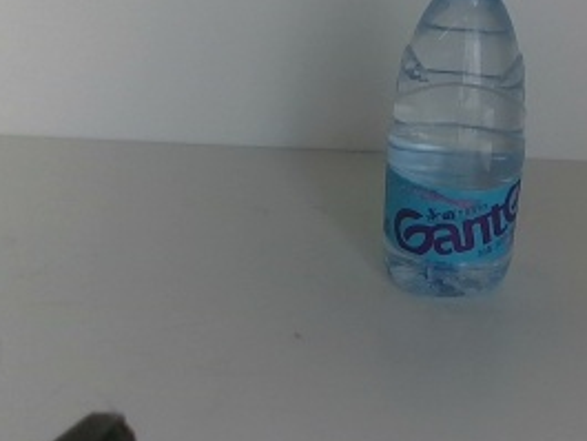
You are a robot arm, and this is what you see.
Comparing the point at (129, 116) and the point at (202, 395), the more distant object is the point at (129, 116).
The image puts the point at (342, 191) at a depth of 61 centimetres.
Between the point at (153, 32) and the point at (523, 437), the one closer to the camera is the point at (523, 437).
